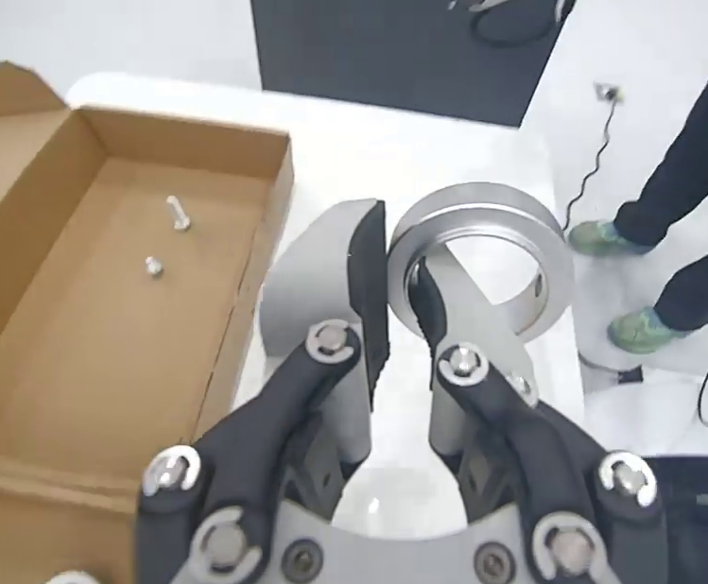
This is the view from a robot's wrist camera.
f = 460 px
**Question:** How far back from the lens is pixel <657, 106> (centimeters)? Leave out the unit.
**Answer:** 175

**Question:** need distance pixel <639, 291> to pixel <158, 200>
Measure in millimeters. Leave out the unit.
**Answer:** 1367

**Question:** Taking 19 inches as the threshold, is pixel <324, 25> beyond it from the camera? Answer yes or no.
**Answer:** yes

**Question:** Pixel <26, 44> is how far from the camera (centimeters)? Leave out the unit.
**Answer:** 168

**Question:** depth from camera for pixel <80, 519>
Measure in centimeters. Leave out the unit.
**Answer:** 34

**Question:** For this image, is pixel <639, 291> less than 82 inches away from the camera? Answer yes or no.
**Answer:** yes

